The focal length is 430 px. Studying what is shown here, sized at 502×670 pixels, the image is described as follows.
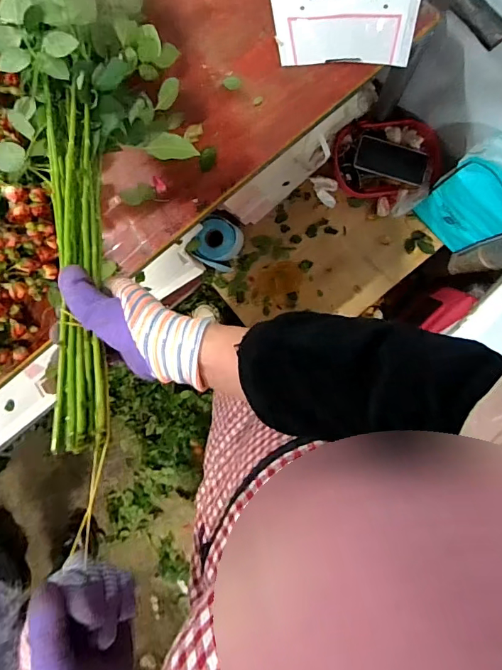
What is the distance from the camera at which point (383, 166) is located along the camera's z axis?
3.499ft

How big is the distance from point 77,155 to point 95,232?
97mm

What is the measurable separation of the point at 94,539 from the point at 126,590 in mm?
1037

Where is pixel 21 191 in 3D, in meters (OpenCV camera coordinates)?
(-0.267, -0.171, 0.479)

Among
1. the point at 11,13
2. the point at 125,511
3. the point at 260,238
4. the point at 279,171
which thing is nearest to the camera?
the point at 11,13

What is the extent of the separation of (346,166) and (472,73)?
11.75 inches

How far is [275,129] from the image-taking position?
53.9 centimetres

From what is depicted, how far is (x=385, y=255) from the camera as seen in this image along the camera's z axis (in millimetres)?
912

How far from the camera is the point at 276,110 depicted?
20.99 inches

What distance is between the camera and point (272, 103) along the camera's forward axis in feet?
1.749

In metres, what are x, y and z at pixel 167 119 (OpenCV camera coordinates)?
(-0.116, -0.301, 0.544)

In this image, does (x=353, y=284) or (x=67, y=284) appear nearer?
(x=67, y=284)

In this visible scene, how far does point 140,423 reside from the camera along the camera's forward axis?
4.252ft

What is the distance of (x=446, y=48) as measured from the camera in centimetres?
56.4

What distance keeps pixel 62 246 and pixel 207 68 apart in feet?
1.165

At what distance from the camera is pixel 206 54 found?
1.750 ft

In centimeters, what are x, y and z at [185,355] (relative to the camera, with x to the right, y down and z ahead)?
(-5.0, 1.0, 34.2)

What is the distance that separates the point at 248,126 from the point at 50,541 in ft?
4.046

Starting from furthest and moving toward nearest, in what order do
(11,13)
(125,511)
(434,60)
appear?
1. (125,511)
2. (434,60)
3. (11,13)

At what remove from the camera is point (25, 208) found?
1.682 feet

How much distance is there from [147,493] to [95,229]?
105.2cm

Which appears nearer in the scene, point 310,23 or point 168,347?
point 168,347

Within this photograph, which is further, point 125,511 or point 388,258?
point 125,511
